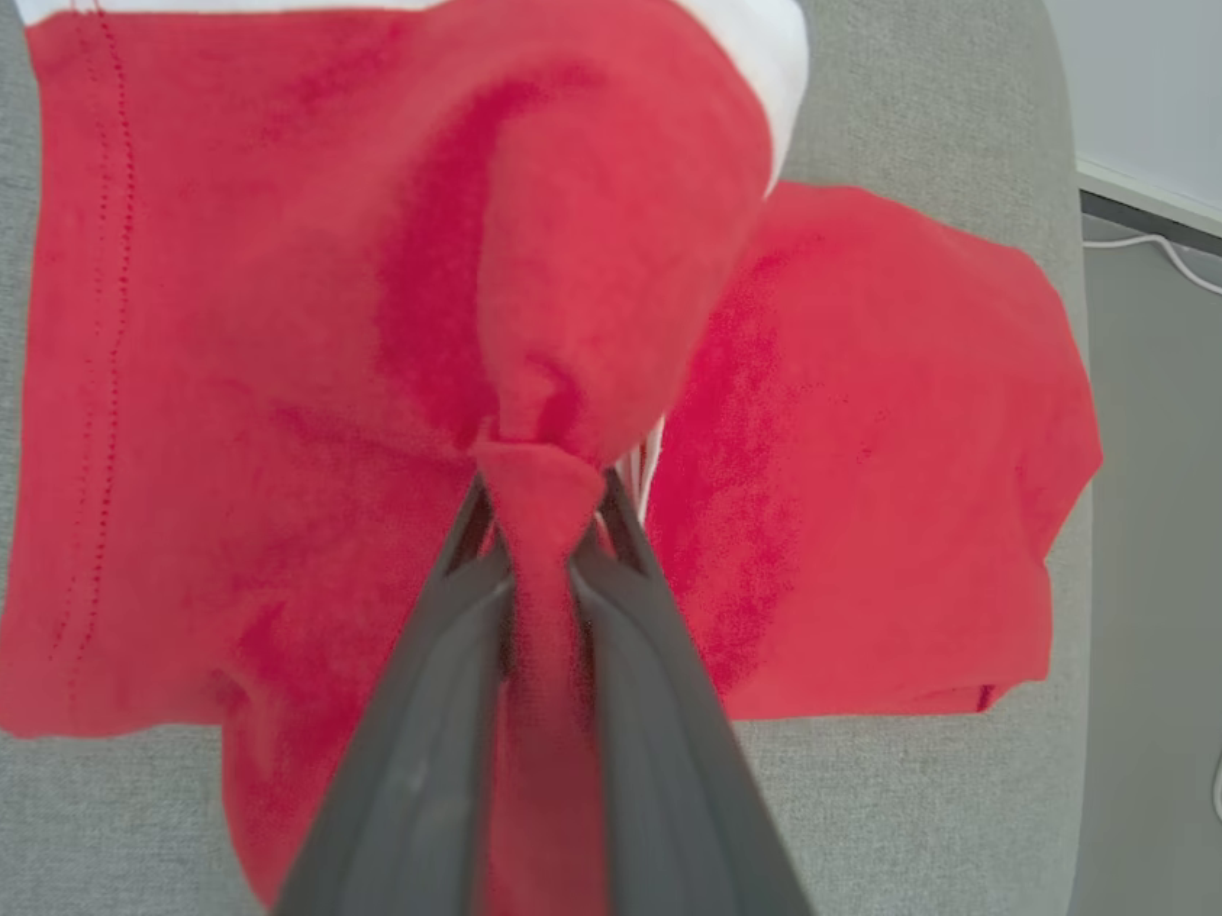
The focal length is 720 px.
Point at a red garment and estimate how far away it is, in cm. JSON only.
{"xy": [386, 283], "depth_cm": 15.6}
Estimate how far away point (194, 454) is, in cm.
16.8
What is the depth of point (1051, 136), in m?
0.299
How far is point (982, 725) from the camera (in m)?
0.234
